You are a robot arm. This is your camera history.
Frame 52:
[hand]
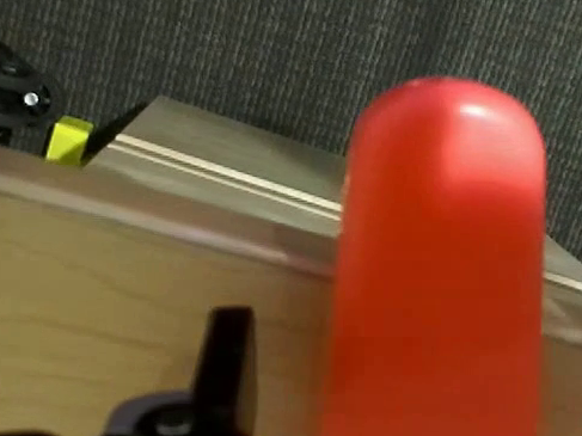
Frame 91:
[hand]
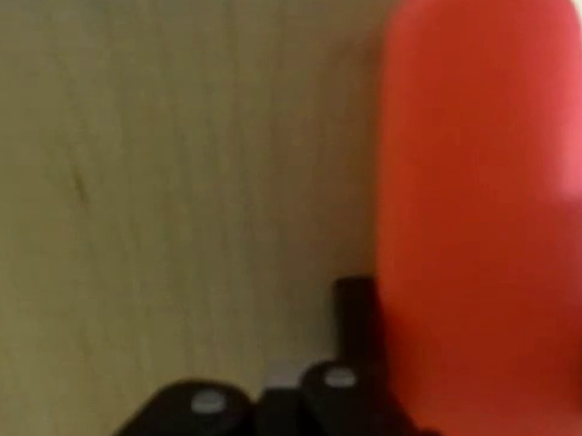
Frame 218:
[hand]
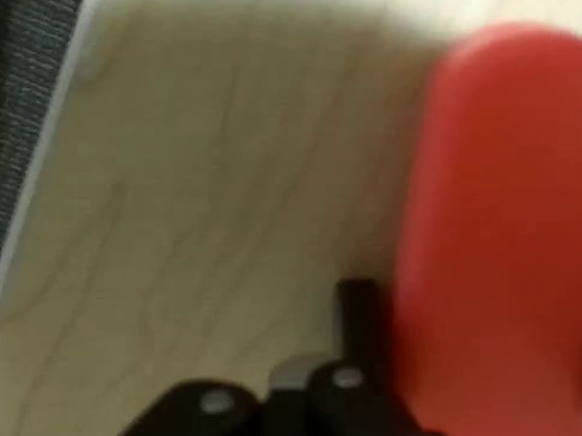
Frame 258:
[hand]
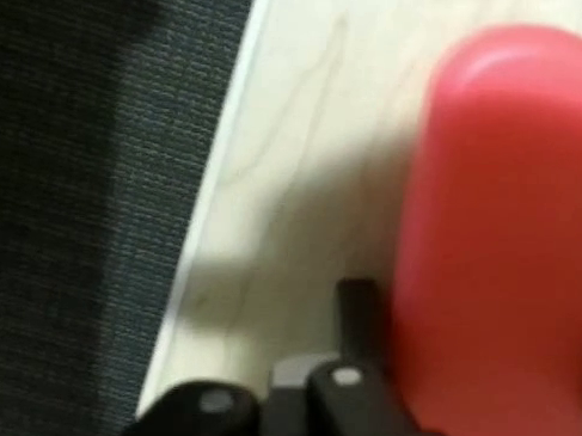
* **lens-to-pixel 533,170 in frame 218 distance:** 14.7 centimeters
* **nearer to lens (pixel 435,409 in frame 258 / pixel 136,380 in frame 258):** pixel 435,409 in frame 258
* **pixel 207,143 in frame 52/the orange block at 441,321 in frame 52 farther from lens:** pixel 207,143 in frame 52
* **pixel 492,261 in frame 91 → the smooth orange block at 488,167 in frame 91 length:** 1.6 centimeters
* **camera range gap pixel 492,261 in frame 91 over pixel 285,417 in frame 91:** 2.3 centimeters
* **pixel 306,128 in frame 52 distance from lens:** 96.4 centimeters
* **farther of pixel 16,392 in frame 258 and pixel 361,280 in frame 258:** pixel 16,392 in frame 258
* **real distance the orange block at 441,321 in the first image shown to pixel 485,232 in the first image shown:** 1.8 centimeters
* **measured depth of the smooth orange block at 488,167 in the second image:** 14.5 centimeters
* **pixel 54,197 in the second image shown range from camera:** 16.0 centimeters
